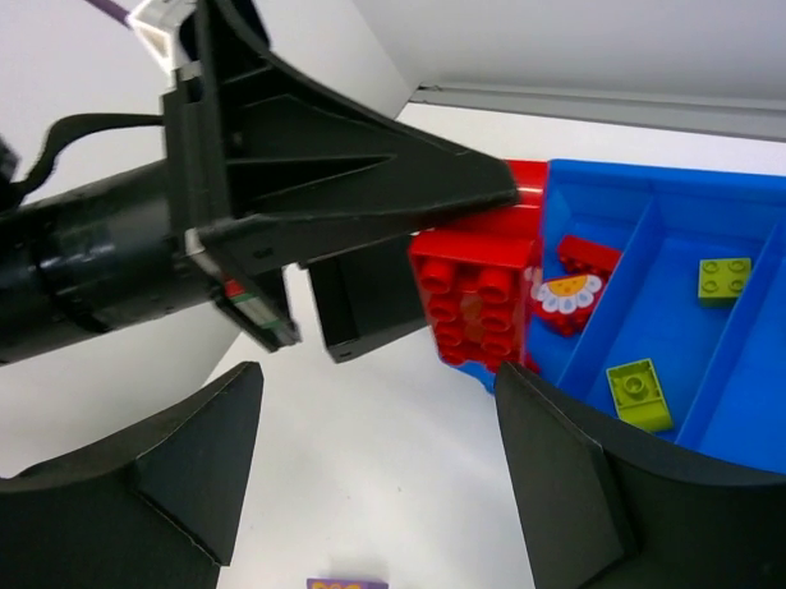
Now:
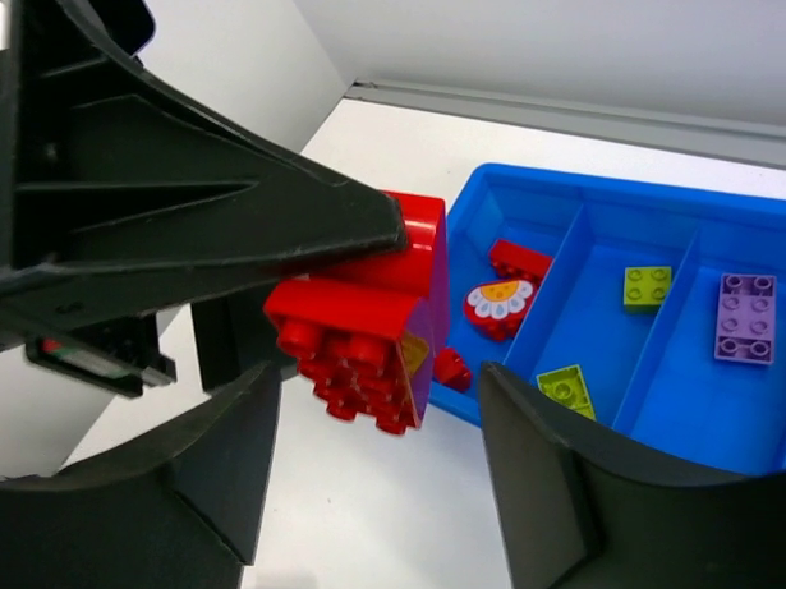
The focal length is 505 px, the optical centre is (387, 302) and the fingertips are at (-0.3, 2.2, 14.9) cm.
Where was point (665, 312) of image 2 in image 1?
[743, 305]
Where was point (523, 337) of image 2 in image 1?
[591, 332]
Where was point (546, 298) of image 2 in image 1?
[615, 292]
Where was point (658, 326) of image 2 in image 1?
[736, 319]
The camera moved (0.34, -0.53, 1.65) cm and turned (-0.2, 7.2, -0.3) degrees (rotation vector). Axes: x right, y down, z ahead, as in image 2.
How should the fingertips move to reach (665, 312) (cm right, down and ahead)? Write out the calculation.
Match in image 1: (743, 305)
Lens distortion: small, but the parallax is too slight for a reliable depth
Estimated depth ~ 33.0 cm
Right of the camera ~ 18.4 cm
Down from the camera ~ 0.6 cm
Offset = (right, down, depth) - fingertips = (18.4, 0.6, 33.0) - (-0.3, 2.2, 14.9) = (18.7, -1.6, 18.1) cm
Between the fingers? no
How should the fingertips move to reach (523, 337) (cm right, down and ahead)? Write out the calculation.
Match in image 1: (591, 332)
Lens distortion: small
With the camera's turn undone = (591, 332) rotated by (0.2, -7.2, 0.3) degrees = (520, 330)
Disparity in y = 330 - 337 = -7 px, too small to triangulate
Estimated depth ~ 36.6 cm
Right of the camera = (x - centre x) * depth / focal length = (523 - 387) * 36.6 / 505 = 9.9 cm
Down from the camera = (y - centre y) * depth / focal length = (337 - 302) * 36.6 / 505 = 2.5 cm
Offset = (right, down, depth) - fingertips = (9.9, 2.5, 36.6) - (-0.3, 2.2, 14.9) = (10.2, 0.3, 21.7) cm
Between the fingers? no
